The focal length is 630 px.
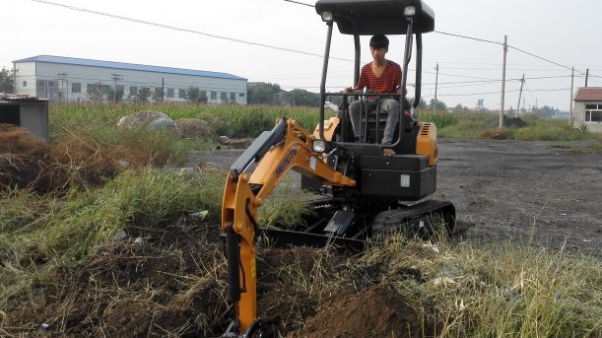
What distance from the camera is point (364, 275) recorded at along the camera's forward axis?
4.60 m

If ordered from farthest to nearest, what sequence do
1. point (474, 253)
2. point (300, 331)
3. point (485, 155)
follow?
point (485, 155), point (474, 253), point (300, 331)

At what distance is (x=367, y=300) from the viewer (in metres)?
3.77

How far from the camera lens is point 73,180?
7.83m

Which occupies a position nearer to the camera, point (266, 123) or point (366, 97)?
point (366, 97)

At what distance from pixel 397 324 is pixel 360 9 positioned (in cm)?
363

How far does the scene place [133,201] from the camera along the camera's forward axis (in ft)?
18.6

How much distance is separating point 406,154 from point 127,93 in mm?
41210

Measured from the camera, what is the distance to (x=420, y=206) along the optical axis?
6.47 meters

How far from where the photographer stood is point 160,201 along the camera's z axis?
18.9ft

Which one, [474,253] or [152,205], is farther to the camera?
[152,205]

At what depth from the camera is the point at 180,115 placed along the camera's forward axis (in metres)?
25.0

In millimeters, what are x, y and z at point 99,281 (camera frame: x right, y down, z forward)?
(-1476, 820, 4624)

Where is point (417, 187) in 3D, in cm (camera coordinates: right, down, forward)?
(107, 17, 580)

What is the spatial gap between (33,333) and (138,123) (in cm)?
1412

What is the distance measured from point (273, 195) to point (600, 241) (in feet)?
12.4

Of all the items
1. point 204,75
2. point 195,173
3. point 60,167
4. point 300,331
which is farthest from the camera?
point 204,75

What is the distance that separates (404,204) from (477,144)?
23773 mm

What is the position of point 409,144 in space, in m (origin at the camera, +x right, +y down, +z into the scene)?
(1.08, -0.25, 6.25)

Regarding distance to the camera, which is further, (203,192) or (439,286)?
(203,192)

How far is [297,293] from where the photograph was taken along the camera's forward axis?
4317 millimetres

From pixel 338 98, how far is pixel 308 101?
36.4m

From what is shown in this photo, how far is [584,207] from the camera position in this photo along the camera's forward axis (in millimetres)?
9705
